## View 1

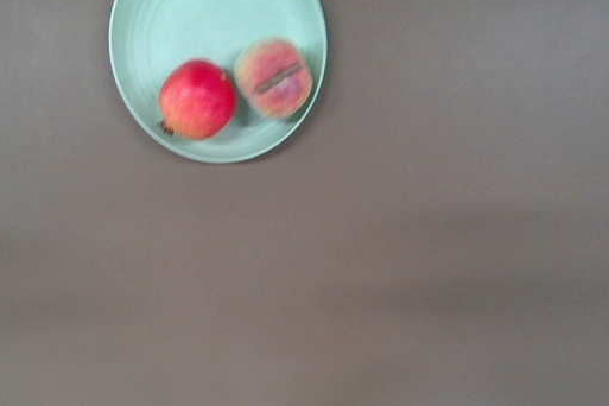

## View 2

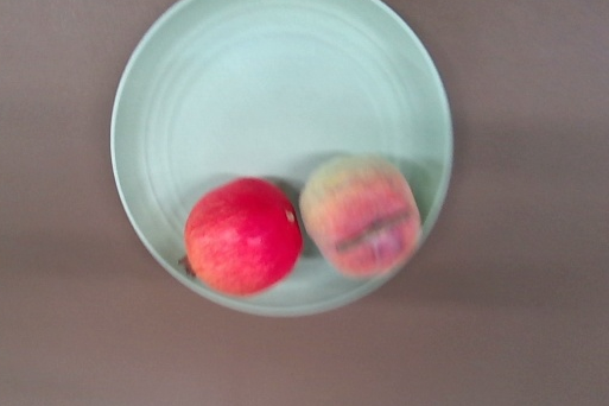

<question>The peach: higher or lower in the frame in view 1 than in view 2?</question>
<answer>higher</answer>
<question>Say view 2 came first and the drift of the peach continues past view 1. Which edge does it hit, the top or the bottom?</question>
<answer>the top</answer>
